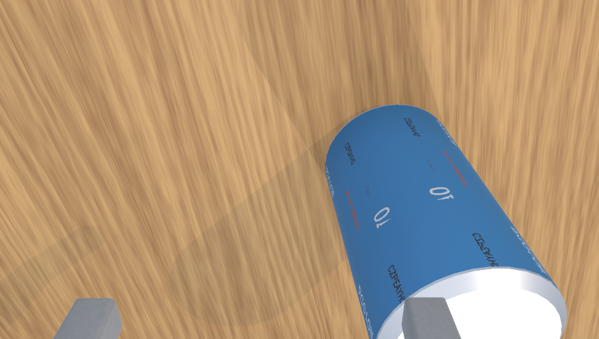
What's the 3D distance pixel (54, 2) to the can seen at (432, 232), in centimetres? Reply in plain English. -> Estimated: 17.6 cm.
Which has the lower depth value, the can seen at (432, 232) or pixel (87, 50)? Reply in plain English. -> The can seen at (432, 232) is nearer the lens.
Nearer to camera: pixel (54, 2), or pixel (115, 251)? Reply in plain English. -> Should be pixel (54, 2).
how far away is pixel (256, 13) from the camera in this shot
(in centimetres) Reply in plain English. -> Somewhere near 22.8 cm.
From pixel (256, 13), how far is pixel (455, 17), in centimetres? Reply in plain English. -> Around 9.0 cm, point to point.
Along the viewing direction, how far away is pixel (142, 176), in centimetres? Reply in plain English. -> 26.7 cm from the camera.
